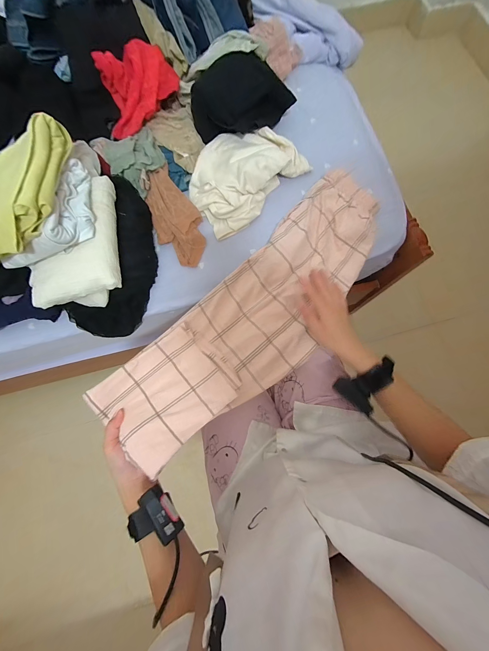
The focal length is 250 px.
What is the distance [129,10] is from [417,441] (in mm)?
928

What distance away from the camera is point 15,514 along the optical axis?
3.007ft

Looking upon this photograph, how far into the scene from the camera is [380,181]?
1.883 ft

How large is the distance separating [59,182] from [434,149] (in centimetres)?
203.5

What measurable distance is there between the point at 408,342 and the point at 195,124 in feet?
3.77

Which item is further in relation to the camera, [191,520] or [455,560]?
[191,520]

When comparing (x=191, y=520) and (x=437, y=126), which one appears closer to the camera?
(x=191, y=520)

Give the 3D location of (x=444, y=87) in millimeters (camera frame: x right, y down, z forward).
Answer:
(1090, -1302, 1360)

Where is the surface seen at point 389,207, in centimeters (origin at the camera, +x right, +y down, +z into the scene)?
(32.8, -26.6, 56.4)

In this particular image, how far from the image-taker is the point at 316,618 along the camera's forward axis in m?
0.16

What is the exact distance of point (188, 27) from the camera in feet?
1.63

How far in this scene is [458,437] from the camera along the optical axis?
0.35 meters

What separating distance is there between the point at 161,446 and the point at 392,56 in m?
2.23

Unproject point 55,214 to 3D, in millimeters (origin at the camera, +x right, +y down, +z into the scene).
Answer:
(-277, -163, 365)

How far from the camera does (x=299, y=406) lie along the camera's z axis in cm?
49.3

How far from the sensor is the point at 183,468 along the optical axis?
0.87m

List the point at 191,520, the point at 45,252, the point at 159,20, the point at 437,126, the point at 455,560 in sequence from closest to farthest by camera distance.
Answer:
the point at 455,560 → the point at 45,252 → the point at 159,20 → the point at 191,520 → the point at 437,126

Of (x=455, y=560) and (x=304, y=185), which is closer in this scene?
(x=455, y=560)

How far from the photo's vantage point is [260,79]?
0.52 metres

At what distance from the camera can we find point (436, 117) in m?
1.43

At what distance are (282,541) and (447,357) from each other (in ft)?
3.82

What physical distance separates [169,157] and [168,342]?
0.41 meters

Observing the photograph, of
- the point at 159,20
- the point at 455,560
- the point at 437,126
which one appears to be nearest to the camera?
the point at 455,560
